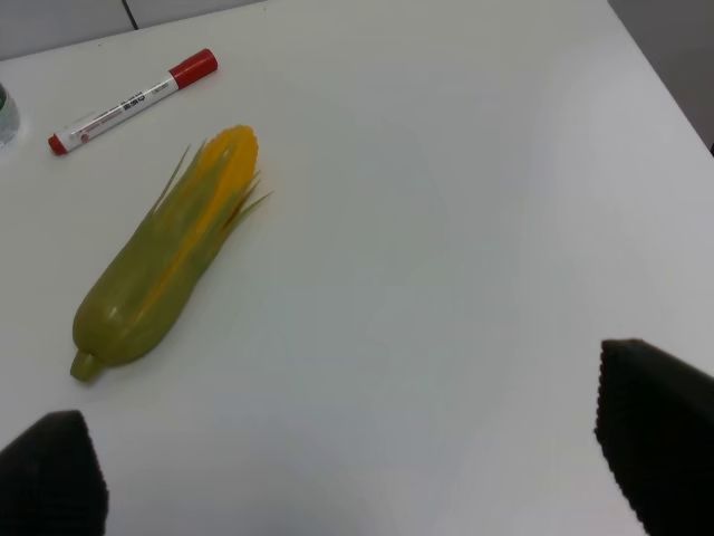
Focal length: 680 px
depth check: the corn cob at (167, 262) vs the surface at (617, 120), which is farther The surface at (617, 120)
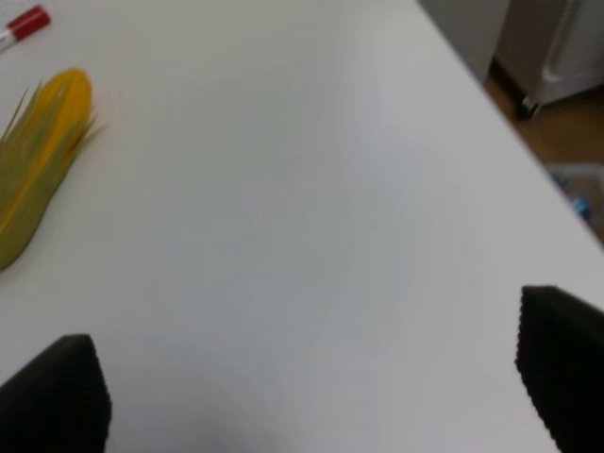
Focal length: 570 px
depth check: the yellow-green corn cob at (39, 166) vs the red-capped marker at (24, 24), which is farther The red-capped marker
